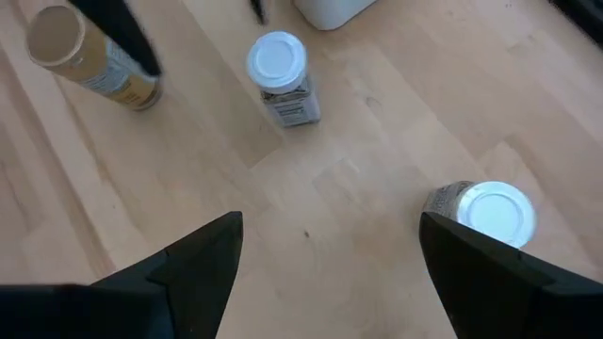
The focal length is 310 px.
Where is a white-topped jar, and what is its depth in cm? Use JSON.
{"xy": [277, 56], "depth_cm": 22.3}
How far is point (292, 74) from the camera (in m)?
0.220
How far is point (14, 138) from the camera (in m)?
0.382
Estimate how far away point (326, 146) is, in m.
0.316
